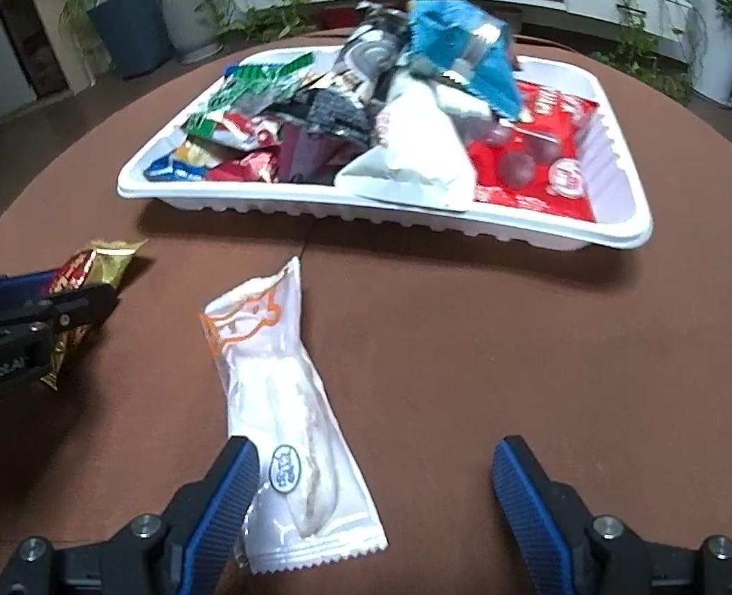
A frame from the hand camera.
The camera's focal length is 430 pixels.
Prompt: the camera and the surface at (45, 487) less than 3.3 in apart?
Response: No

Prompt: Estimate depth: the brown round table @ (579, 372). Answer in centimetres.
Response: Around 13.7 cm.

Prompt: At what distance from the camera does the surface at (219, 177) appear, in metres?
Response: About 0.215 m from the camera.

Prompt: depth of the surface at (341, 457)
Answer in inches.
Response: Estimated at 5.0 in.

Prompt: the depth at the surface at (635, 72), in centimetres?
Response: Roughly 132.8 cm from the viewpoint.

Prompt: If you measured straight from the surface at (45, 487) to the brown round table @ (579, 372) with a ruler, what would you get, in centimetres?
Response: Roughly 22.2 cm.

